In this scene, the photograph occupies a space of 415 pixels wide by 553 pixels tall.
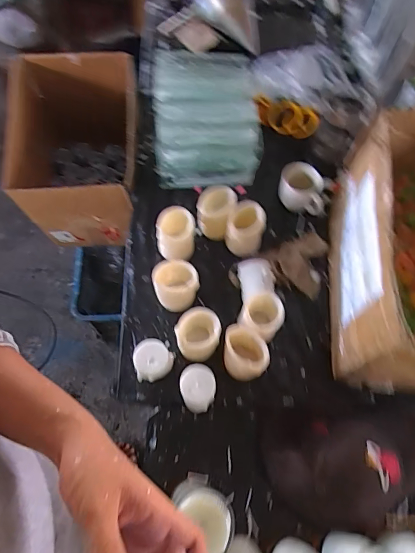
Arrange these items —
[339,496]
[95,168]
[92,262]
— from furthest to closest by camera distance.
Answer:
[92,262]
[95,168]
[339,496]

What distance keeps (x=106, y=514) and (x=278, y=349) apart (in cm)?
46.5

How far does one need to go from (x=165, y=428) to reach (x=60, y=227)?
1.813ft

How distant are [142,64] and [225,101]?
12.12 inches

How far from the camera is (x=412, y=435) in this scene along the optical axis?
640mm

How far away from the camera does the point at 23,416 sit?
1.163ft

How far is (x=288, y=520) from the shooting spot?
600 mm

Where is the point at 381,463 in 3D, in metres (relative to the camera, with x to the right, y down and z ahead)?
(0.249, 0.267, 0.549)

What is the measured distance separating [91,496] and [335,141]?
777 millimetres

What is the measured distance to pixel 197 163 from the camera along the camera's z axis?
0.773 meters

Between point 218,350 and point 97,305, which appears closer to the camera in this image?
point 218,350

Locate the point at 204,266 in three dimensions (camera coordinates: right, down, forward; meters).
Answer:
(-0.007, -0.021, 0.785)

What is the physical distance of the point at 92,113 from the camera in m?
0.983

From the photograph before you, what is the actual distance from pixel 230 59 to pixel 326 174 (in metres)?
0.327

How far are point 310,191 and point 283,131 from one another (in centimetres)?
22.4

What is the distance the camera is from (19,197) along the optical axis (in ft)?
2.562

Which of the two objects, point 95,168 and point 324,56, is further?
point 95,168

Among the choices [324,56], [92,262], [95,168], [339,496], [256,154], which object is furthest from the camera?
[92,262]

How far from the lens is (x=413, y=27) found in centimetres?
85.3

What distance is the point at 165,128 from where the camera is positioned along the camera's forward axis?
75.8 cm

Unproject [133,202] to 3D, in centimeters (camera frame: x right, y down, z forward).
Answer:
(-16.1, -16.2, 83.8)

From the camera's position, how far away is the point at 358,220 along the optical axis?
1.981 ft

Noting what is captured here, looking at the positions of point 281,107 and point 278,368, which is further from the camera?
point 281,107
